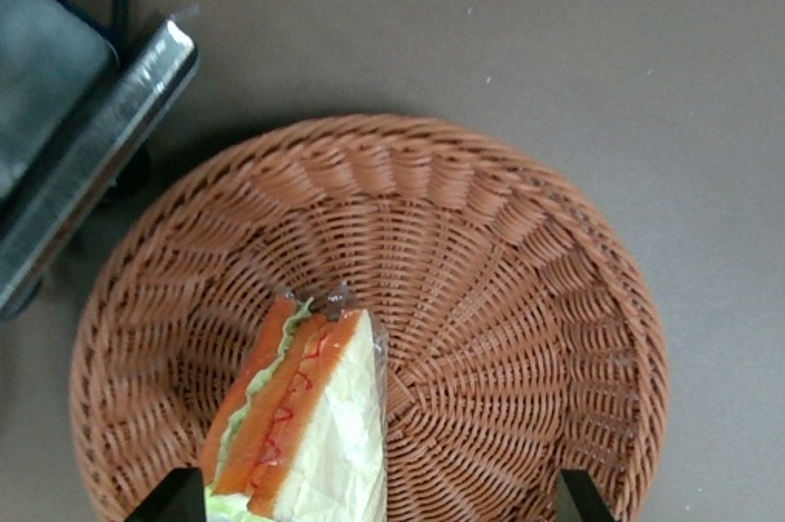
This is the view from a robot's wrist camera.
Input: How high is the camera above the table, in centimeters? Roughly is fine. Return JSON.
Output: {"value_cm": 33}
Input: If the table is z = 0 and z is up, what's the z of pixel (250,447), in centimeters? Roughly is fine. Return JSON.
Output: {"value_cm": 11}
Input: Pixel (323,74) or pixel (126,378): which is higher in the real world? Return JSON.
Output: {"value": "pixel (126,378)"}
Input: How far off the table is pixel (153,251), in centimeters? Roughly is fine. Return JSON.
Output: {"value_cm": 5}
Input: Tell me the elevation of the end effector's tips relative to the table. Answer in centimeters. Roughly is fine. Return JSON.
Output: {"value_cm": 18}
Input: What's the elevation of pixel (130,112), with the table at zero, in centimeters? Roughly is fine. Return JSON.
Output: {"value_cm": 8}
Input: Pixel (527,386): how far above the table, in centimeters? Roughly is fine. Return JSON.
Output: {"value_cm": 2}
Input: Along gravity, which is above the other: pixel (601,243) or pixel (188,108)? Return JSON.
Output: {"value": "pixel (601,243)"}
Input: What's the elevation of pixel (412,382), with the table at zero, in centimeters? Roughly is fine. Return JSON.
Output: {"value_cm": 2}
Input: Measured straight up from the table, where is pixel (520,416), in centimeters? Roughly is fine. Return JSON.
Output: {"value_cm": 2}
